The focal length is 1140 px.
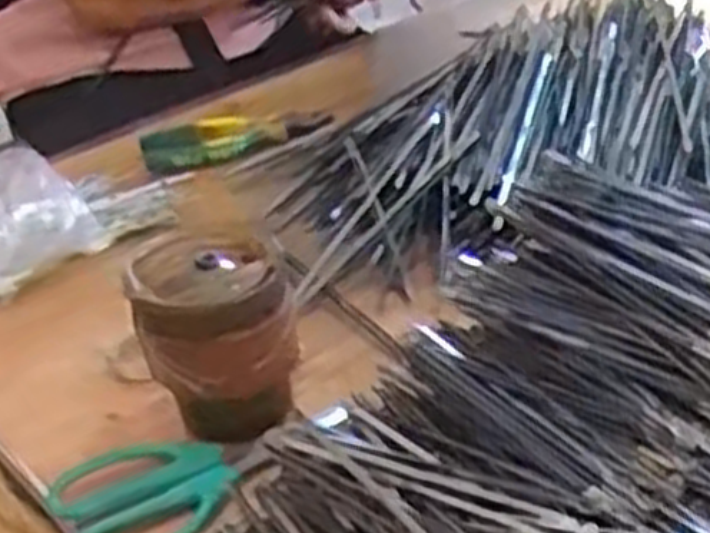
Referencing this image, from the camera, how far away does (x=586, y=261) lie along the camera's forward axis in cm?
57.1

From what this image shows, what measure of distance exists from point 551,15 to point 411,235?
9.36 inches

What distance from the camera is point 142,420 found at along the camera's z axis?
0.71 meters

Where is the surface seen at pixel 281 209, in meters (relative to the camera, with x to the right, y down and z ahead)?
(-0.054, -0.043, 0.891)

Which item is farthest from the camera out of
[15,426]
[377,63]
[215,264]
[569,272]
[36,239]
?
[377,63]

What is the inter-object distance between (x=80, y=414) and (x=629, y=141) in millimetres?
417

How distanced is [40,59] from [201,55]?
15.4 cm

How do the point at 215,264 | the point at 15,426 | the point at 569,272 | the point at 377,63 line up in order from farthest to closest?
the point at 377,63 → the point at 15,426 → the point at 215,264 → the point at 569,272

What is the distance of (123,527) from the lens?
625 millimetres

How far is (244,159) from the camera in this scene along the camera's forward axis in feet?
3.09

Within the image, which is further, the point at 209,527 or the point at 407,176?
the point at 407,176

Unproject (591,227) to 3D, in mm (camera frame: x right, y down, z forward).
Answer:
(121, -21, 574)

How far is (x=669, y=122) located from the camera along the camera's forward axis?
82.3 centimetres

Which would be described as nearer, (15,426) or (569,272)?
(569,272)

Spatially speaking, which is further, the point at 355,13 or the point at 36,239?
the point at 355,13

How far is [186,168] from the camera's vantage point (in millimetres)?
940

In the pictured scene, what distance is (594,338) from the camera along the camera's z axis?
0.55 metres

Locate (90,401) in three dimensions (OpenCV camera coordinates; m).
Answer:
(-0.162, 0.085, 0.742)

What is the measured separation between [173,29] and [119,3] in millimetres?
76

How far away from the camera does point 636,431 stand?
53.8 cm

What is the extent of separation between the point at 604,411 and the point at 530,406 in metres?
0.04

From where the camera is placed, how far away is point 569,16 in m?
0.91

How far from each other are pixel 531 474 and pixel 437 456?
54 mm
